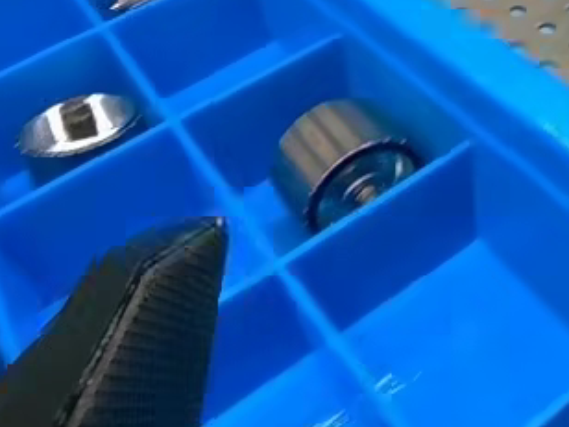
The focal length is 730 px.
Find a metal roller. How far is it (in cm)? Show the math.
Location: (340, 156)
Edge pixels: (281, 195), (389, 123)
Size in the image = √((389 - 281)² + (195 - 123)²) = 130 px
Real size ≈ 3.1 cm
Depth = focal length · real size / size in the image = 730 · 3.1 / 130 = 17.4 cm
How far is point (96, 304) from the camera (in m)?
0.07
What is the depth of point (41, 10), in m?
0.24
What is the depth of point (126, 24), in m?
0.21
